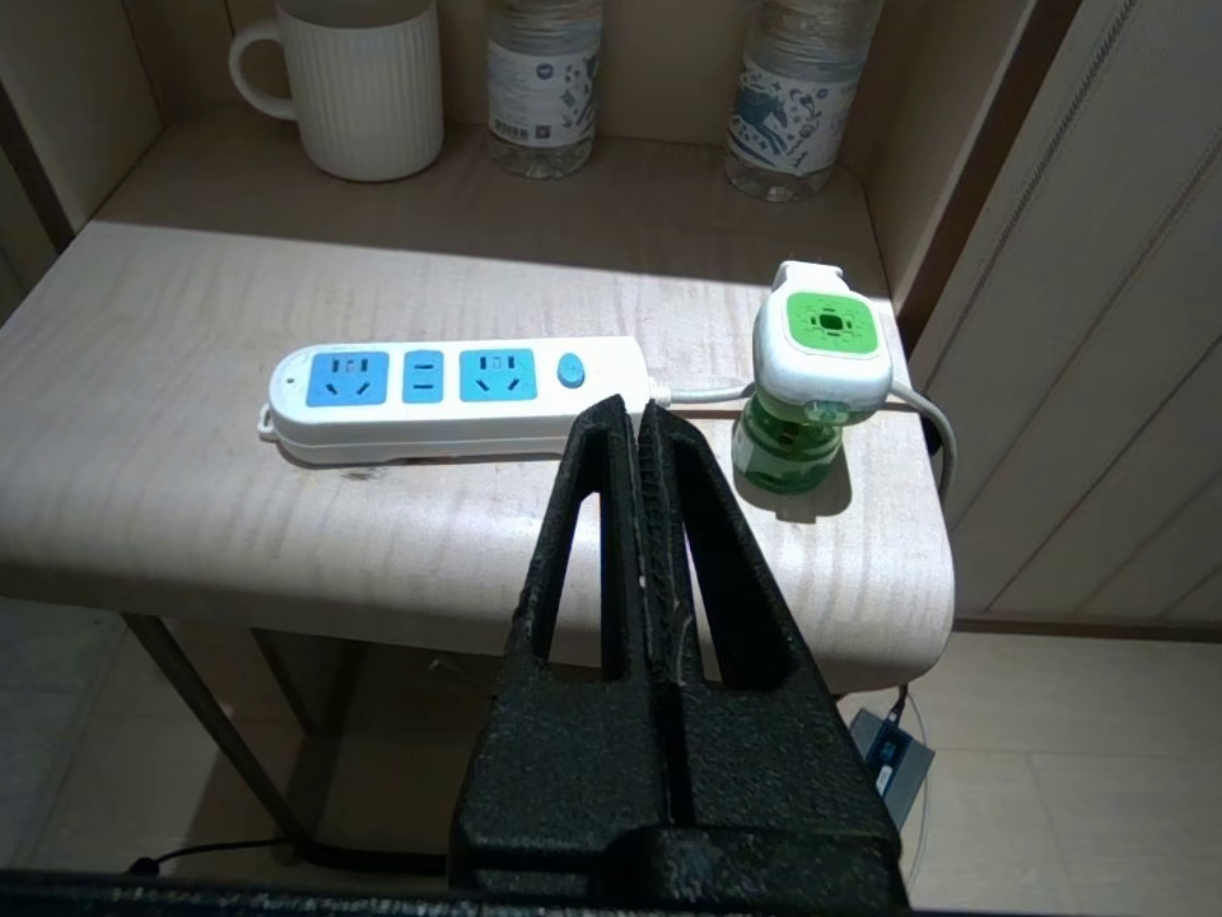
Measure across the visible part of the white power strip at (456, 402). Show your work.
Real size ≈ 5.6 cm
Opposite edges: (454, 342), (458, 458)
Size in pixels = sqrt((458 - 454)^2 + (458 - 342)^2) = 116 px
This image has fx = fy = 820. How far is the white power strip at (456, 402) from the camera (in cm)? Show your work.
Distance = focal length * real size / size in pixels = 820 * 5.6 / 116 = 39.6 cm
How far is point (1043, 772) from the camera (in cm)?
111.8
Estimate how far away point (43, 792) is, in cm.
101.2
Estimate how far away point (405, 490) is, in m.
0.375
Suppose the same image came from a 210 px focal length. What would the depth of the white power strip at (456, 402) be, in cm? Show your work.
Distance = focal length * real size / size in pixels = 210 * 5.6 / 116 = 10.1 cm
